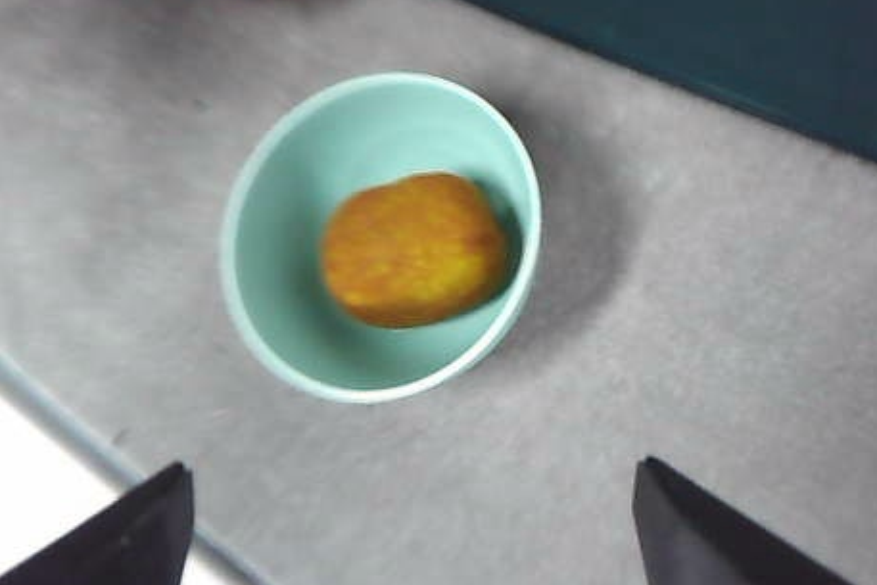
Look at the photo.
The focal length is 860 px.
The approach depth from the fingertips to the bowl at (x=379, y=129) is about 236 mm.
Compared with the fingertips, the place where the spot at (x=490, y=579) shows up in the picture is lower.
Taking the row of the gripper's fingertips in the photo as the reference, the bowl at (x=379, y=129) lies above it.
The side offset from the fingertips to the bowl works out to 14 mm left.
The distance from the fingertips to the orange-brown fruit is 193 mm.
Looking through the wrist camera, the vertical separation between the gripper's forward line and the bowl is 5 mm up.
